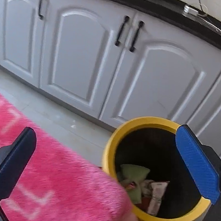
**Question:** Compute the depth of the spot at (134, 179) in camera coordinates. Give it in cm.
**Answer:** 46.9 centimeters

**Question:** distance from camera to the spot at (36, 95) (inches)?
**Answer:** 40.6 inches

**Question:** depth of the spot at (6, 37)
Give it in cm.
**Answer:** 82.0 centimeters

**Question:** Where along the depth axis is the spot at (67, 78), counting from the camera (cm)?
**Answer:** 83.0 centimeters

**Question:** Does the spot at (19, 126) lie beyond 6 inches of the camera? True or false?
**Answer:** True

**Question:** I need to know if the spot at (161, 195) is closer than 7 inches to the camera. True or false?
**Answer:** False

